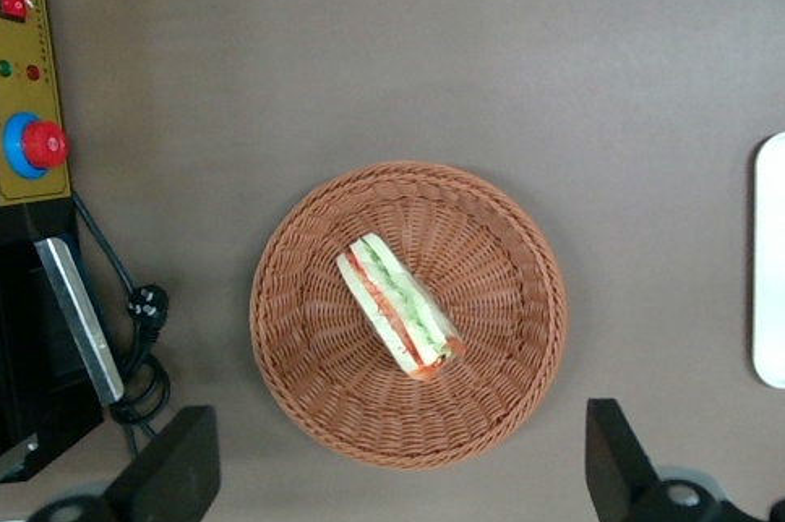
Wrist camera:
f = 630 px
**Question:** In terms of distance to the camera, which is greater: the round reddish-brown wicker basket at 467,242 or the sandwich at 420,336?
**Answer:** The round reddish-brown wicker basket is further.

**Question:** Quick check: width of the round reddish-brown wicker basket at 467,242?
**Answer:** Maybe 29.0 centimetres.

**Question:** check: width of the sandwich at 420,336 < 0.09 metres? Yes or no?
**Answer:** Yes

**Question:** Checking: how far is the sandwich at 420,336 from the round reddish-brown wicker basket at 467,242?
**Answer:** roughly 12.5 centimetres

